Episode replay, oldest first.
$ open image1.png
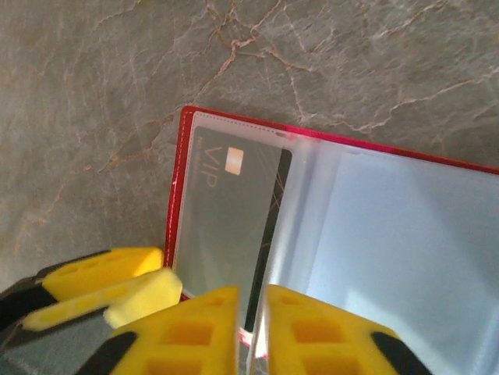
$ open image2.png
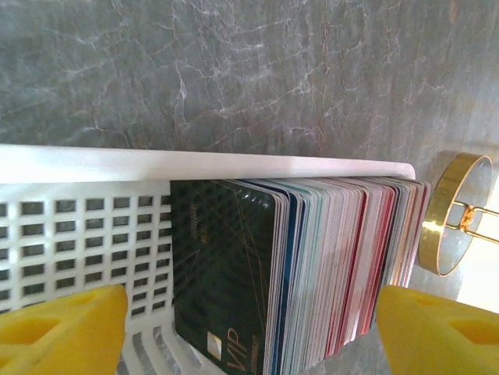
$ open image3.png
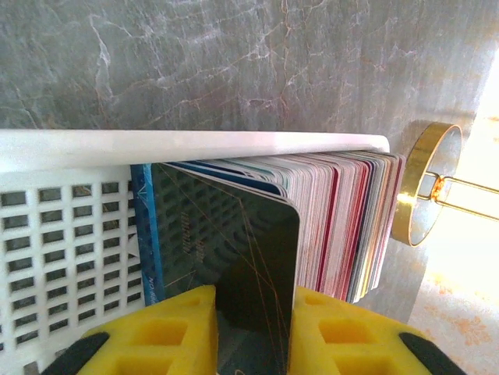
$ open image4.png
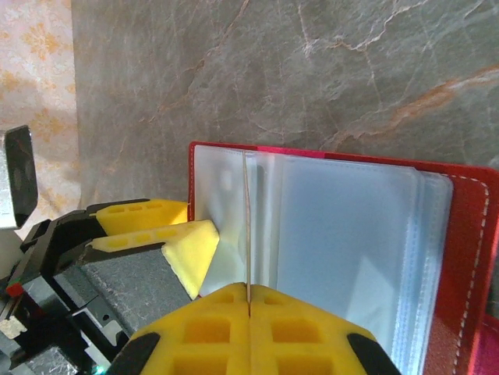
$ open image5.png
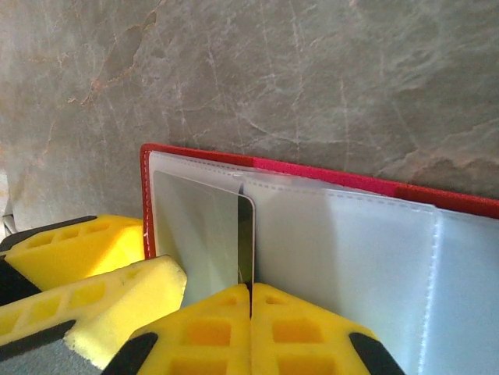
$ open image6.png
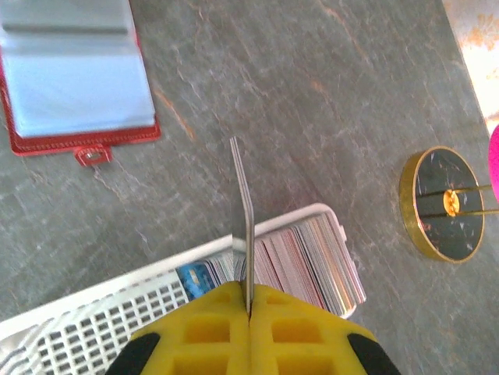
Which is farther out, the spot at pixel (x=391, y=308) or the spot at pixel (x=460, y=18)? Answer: the spot at pixel (x=460, y=18)
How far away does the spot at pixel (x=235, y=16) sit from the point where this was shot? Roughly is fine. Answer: 32 centimeters
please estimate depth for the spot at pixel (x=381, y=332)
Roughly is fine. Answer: 34 centimeters
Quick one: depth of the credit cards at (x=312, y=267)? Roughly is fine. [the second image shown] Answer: 12 centimeters
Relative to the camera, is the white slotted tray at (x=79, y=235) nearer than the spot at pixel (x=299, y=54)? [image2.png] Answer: yes
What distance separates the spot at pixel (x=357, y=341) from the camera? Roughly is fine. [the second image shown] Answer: 31 centimeters
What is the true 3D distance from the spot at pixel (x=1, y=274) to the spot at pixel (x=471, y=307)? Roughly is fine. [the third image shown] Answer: 68 centimeters
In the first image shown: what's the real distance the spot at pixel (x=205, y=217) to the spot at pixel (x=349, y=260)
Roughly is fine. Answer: 7 centimeters
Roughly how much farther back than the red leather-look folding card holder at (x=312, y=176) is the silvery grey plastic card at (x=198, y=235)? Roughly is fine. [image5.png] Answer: 2 centimeters
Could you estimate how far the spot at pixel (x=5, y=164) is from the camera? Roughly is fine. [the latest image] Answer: 21 centimeters
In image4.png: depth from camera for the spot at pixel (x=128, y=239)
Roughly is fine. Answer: 15 centimeters
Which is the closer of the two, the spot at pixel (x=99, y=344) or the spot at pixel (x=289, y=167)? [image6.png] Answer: the spot at pixel (x=99, y=344)
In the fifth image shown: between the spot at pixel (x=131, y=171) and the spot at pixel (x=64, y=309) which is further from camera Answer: the spot at pixel (x=131, y=171)
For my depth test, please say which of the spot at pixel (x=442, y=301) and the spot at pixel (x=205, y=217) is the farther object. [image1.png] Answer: the spot at pixel (x=205, y=217)
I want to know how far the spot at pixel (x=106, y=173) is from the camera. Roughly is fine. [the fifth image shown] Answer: 18 centimeters
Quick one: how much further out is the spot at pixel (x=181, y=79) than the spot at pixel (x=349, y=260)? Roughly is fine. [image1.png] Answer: 6 centimeters
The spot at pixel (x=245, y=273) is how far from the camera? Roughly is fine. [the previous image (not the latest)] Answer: 9 centimeters
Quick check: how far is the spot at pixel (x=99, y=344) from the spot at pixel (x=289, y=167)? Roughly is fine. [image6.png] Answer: 23 centimeters
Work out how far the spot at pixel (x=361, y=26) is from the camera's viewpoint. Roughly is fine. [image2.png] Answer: 18 centimeters
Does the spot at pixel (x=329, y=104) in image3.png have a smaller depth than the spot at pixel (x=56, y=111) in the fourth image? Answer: yes
